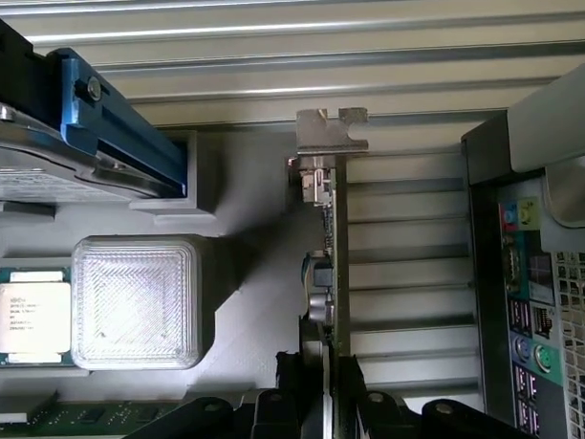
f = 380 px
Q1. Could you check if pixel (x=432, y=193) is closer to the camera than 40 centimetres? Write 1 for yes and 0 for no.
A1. 1

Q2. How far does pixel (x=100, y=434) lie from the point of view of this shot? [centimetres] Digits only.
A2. 18.2

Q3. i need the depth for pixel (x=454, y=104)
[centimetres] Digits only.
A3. 23.1

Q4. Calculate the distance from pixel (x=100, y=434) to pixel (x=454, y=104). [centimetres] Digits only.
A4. 26.7

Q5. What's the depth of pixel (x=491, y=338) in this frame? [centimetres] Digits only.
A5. 20.3

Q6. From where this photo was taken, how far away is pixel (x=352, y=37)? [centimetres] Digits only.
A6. 23.2

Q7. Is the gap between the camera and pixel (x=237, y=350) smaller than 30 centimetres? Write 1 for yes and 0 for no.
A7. 1

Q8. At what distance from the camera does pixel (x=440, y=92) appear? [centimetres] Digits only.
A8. 23.1

